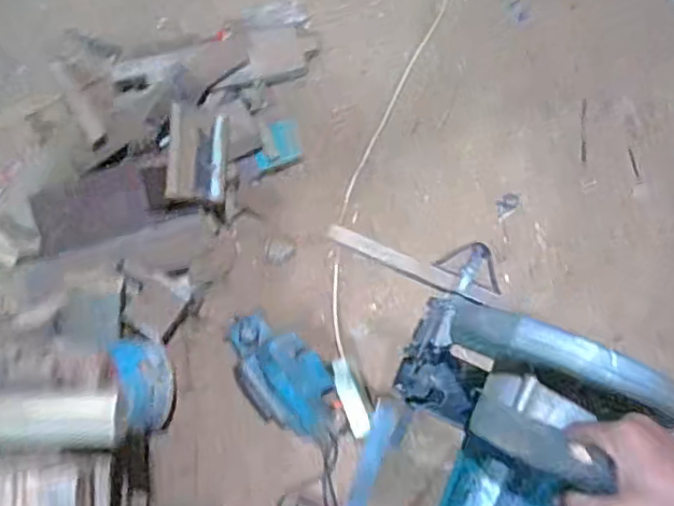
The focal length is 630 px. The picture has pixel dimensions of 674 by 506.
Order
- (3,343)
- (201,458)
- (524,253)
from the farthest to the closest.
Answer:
(524,253)
(201,458)
(3,343)

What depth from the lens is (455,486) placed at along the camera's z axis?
562 millimetres

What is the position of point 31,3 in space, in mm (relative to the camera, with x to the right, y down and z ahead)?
(-789, -645, 1636)

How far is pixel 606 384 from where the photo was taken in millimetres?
481

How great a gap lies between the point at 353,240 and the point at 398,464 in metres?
0.716

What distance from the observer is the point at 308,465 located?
1.277 m

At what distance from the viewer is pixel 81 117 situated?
4.661 ft

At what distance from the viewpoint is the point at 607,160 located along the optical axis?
1.469 meters

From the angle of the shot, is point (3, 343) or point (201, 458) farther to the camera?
point (201, 458)

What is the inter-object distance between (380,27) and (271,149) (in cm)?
42.7

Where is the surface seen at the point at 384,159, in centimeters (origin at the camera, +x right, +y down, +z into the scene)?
(10.8, -20.9, 142.2)

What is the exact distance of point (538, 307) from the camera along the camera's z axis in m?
1.391

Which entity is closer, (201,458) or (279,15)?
(201,458)

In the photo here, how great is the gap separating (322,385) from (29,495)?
735 mm

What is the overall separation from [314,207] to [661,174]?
80.7cm

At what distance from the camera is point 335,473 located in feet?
4.176

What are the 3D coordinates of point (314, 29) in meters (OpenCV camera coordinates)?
(-0.052, -0.524, 1.485)

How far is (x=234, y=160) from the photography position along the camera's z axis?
1.357 m

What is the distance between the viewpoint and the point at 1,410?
2.080ft

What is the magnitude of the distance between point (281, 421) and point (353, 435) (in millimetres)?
150

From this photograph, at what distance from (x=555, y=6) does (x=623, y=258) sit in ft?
2.061

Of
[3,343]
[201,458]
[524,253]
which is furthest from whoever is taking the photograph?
[524,253]
